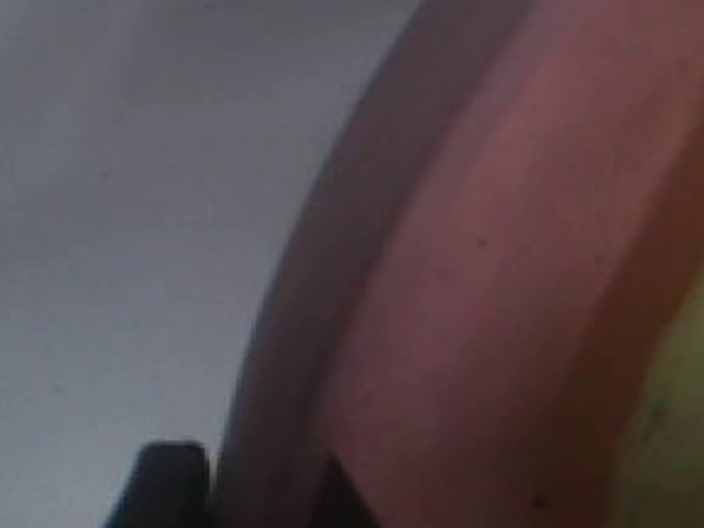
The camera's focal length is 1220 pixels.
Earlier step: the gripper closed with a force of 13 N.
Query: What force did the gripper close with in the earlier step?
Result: The gripper closed with a force of 13 N.
Query: What distance is there between the round pink plate at 517,310 and the spot at 28,169? Reply in plain English.
Result: Measured in 3D, the distance from the round pink plate at 517,310 to the spot at 28,169 is 12.1 cm.
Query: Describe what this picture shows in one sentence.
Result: A dim, blurry close-up shows part of a curved pink object, which looks like a plate or shallow dish, with something yellow-green at the right edge and dark gripper tips at the bottom.
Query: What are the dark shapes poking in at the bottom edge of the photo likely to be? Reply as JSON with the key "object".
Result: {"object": "gripper fingertips"}
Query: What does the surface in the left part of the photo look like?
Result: It is a plain, smooth, pale grey surface.
Query: Determine whether the round pink plate at 517,310 is located at a distance greater than 20 cm from the camera. True or false?
Result: False
Query: How far is the spot at 256,497 located from the spot at 615,363? Reply in plain English.
Result: The real-world distance between the spot at 256,497 and the spot at 615,363 is approximately 4.4 cm.
Query: How far away from the viewer does the spot at 176,154 sit? Reply in plain English.
Result: In camera coordinates, the spot at 176,154 has a depth of 22.5 cm.
